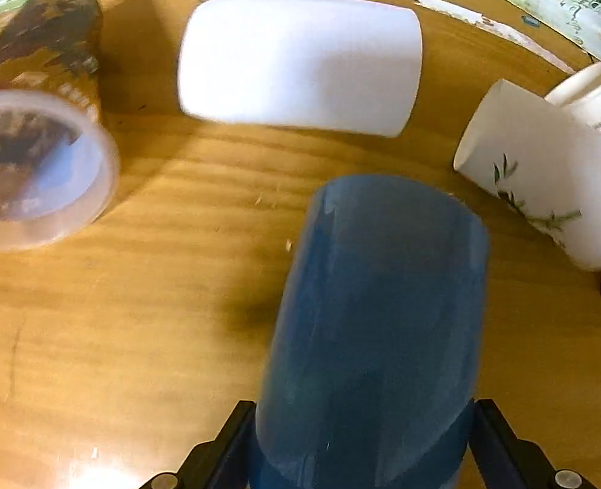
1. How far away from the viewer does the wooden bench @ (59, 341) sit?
around 138 millimeters
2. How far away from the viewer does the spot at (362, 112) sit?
around 140 millimeters
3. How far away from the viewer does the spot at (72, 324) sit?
around 140 millimeters
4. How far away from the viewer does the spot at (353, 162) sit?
around 170 millimeters
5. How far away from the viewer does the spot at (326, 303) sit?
around 91 millimeters
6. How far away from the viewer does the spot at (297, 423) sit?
around 81 millimeters
